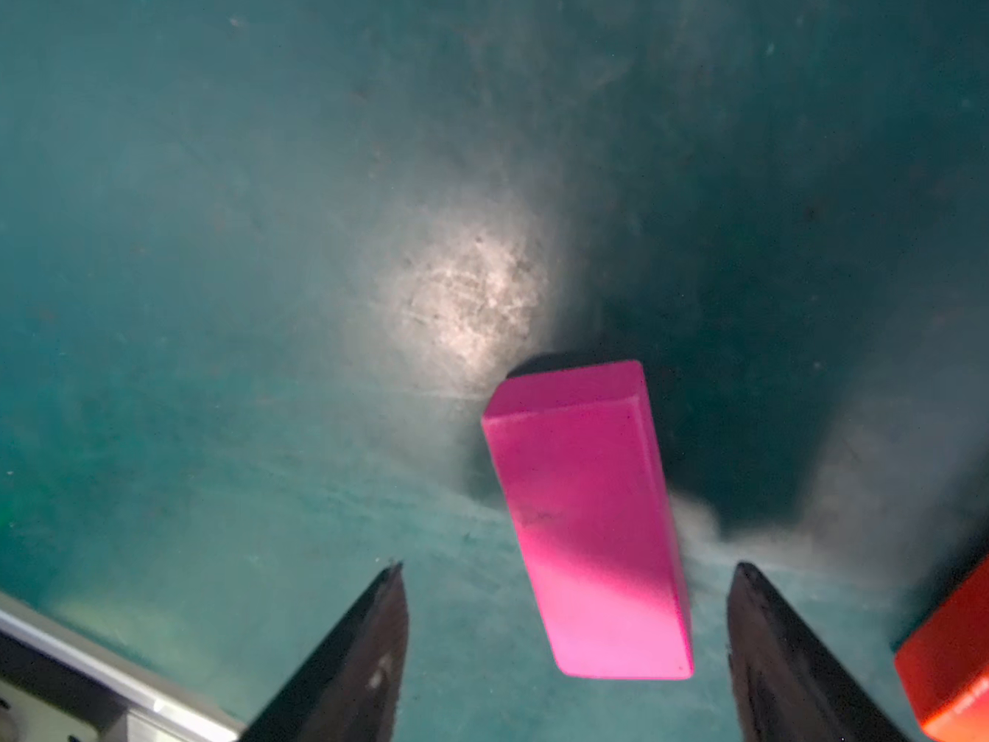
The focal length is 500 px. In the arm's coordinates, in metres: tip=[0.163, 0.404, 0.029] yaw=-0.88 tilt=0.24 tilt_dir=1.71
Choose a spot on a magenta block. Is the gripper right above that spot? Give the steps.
Magenta block: pixel (586, 518)
Going straight down, the gripper lands at: (561, 596)
Gap right in the picture ≈ 0.004 m
Gap up in the picture ≈ 0.019 m
Picture right, in the arm's axes = (cos(yaw), sin(yaw)) = (cos(-0.88), sin(-0.88)) = (0.637, -0.771)
Picture up, in the arm's axes = (-sin(yaw), cos(yaw)) = (0.771, 0.637)
Move = gap right × picture right + gap up × picture up = 0.004 × (0.637, -0.771) + 0.019 × (0.771, 0.637) = (0.017, 0.009) m
New position = tip + move = (0.163, 0.404) + (0.017, 0.009) = (0.180, 0.413) m
Length of the move = √(0.017² + 0.009²) = 0.019 m
Lined up (within 0.02 m)? 0.019 < 0.02, so yes
